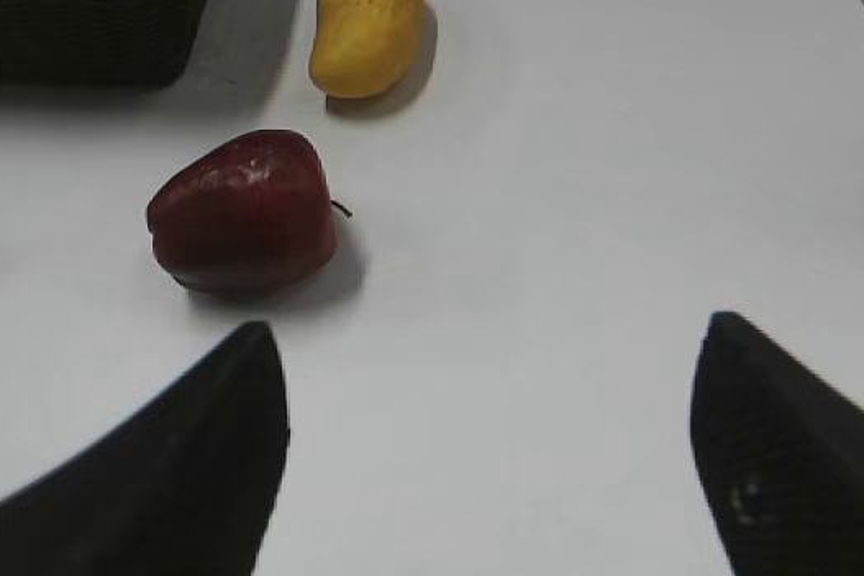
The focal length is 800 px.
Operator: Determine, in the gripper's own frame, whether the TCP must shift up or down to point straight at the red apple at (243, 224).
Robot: down
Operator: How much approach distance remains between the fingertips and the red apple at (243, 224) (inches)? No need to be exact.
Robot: 8
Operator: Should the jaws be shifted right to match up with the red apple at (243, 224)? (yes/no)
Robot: No
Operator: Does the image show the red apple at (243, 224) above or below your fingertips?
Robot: Above
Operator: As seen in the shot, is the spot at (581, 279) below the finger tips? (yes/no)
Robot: No
